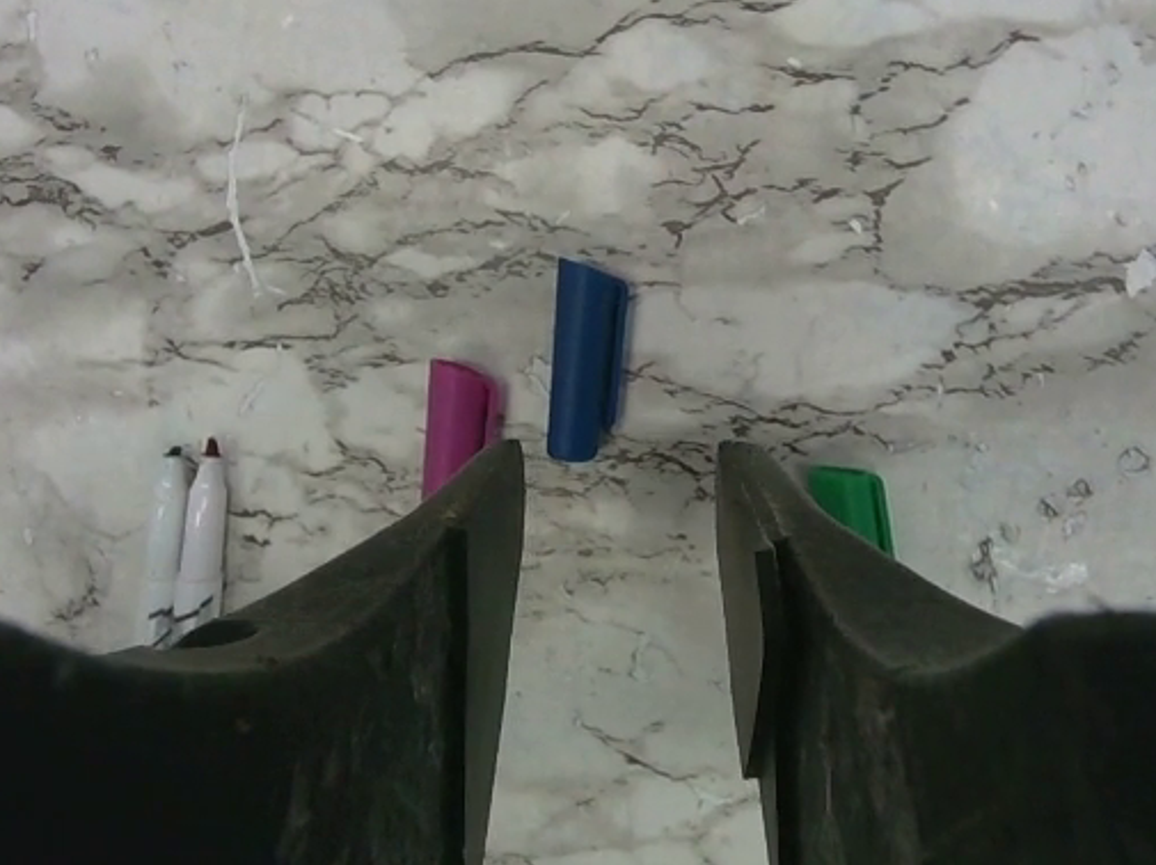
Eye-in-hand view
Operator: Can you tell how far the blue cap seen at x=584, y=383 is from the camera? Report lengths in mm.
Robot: 185 mm
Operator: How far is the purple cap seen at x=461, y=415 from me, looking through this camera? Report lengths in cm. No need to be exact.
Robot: 19 cm
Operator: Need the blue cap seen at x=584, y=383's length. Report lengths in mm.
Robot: 40 mm
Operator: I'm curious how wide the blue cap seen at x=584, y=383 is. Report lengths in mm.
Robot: 15 mm
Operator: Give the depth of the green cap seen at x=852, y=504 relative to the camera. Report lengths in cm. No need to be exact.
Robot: 18 cm
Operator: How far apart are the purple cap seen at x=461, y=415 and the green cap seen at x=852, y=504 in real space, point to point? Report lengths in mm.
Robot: 83 mm
